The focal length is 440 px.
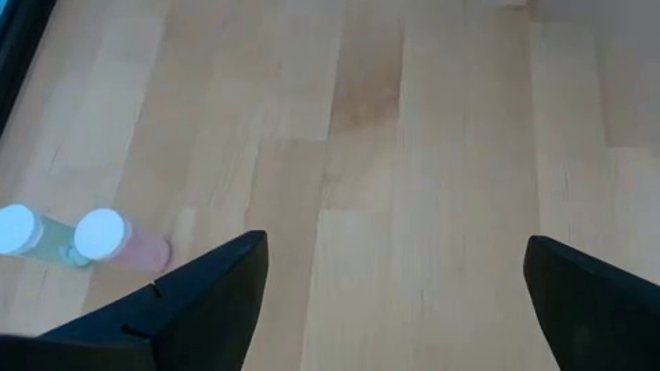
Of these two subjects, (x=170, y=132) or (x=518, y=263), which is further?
(x=170, y=132)

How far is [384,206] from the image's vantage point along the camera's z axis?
0.948 ft

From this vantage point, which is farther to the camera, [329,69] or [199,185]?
[329,69]

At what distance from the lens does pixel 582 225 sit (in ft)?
0.885

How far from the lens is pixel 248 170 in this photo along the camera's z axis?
309 mm

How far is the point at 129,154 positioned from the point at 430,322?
0.773 feet

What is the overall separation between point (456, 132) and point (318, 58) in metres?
0.117

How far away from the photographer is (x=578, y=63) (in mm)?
308

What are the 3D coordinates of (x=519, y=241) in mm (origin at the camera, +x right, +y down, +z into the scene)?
(119, 35, 271)

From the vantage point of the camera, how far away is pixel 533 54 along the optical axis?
315mm

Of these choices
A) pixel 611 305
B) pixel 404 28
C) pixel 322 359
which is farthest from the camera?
pixel 404 28

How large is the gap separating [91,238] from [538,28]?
328 mm

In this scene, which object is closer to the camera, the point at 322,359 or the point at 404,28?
the point at 322,359

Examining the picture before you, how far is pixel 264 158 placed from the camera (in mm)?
310

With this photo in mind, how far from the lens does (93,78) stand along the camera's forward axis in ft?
1.145

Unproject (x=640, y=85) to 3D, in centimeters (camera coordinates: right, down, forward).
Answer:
(21.9, -7.1, 29.7)

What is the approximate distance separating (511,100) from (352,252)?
15.5 centimetres

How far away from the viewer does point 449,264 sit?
0.272 m

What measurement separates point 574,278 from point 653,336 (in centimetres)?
2.0

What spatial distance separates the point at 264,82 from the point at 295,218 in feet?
0.354

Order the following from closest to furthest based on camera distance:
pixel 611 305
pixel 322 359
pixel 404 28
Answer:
1. pixel 611 305
2. pixel 322 359
3. pixel 404 28

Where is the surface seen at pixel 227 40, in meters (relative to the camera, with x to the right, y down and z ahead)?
(-0.079, -0.113, 0.348)

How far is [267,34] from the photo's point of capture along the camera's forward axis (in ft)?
1.134
